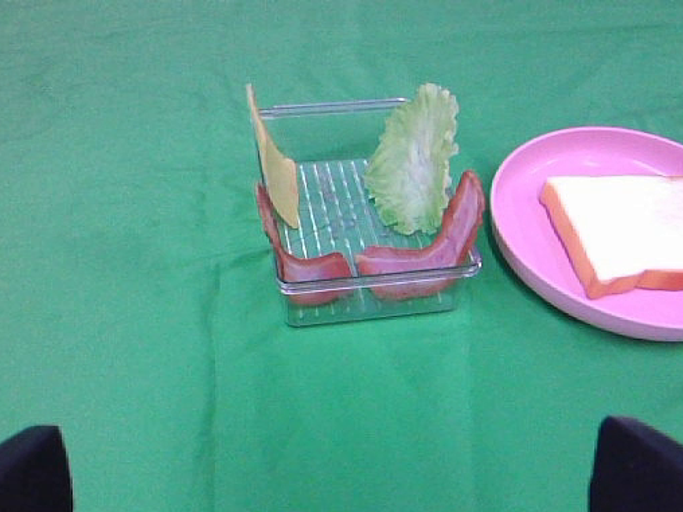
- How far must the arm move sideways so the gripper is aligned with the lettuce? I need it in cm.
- right: 6.4 cm
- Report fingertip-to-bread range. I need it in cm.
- 43.1 cm
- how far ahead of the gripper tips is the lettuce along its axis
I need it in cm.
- 39.0 cm
